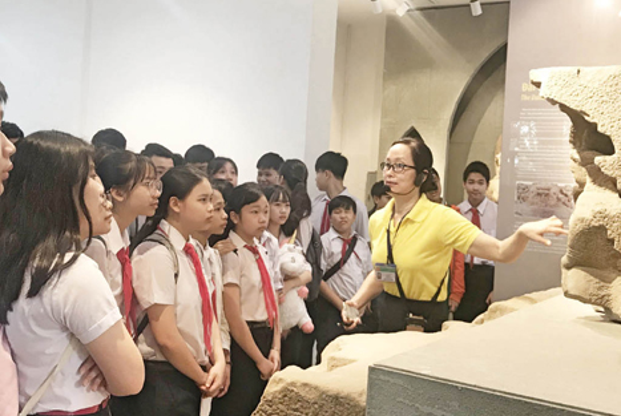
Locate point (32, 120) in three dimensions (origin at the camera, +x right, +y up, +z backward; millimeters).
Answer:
(-3028, 953, -7261)

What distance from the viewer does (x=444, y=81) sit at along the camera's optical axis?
8217 mm

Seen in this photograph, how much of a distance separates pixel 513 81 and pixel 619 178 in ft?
6.34

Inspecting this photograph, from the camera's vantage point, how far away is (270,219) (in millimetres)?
3950

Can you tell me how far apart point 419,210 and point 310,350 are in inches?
58.0

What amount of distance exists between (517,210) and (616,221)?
5.94 feet

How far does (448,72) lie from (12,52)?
5108 mm

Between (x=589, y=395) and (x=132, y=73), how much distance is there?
615 centimetres

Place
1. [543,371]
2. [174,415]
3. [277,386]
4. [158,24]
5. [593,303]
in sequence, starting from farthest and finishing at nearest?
[158,24], [174,415], [593,303], [277,386], [543,371]

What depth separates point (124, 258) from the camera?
92.1 inches

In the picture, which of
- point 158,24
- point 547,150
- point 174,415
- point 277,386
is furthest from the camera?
point 158,24

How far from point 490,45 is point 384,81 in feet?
4.59

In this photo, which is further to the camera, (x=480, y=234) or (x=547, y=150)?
(x=547, y=150)

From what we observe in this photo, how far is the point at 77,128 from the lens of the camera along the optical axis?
696 cm

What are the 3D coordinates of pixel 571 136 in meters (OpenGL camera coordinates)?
(0.88, 0.24, -2.17)

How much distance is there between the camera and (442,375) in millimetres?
1252

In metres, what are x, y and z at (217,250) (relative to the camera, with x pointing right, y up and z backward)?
(-0.44, -0.20, -3.11)

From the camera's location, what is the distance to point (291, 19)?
5743 mm

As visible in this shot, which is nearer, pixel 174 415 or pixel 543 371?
pixel 543 371

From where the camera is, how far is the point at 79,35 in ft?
22.7

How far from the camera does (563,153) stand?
11.5 feet

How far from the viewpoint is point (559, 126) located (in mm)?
3510
